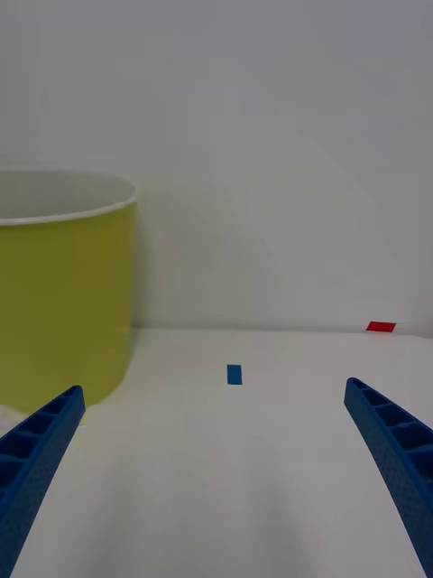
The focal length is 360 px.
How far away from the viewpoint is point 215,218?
1.552ft

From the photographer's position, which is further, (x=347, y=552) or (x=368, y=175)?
(x=368, y=175)

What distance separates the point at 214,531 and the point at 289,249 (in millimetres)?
349

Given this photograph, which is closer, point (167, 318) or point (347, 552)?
point (347, 552)

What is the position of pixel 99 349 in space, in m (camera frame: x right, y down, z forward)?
(-0.120, 0.062, 0.375)

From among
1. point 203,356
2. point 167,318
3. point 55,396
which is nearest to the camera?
point 55,396

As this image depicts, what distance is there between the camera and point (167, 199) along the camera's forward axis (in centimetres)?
45.8

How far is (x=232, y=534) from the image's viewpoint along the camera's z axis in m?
0.29

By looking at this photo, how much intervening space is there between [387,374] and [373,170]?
27.4cm

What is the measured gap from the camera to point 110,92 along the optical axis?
15.62 inches

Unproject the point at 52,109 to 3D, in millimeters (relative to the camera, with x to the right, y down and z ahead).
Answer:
(-184, -209, 403)

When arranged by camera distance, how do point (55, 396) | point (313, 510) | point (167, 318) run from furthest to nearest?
1. point (167, 318)
2. point (55, 396)
3. point (313, 510)

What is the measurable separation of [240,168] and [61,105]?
0.22m

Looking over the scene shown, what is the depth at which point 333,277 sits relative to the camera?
0.53 metres

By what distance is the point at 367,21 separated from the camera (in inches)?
14.66

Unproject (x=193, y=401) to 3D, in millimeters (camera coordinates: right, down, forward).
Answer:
(-23, 130, 422)

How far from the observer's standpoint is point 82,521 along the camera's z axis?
0.29 m

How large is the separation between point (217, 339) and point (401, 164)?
34.1 centimetres

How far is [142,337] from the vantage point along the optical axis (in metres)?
0.53

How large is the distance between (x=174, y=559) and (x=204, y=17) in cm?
50.5

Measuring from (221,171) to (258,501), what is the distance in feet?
1.20

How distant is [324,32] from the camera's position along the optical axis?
1.234 feet

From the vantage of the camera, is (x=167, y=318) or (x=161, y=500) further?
(x=167, y=318)
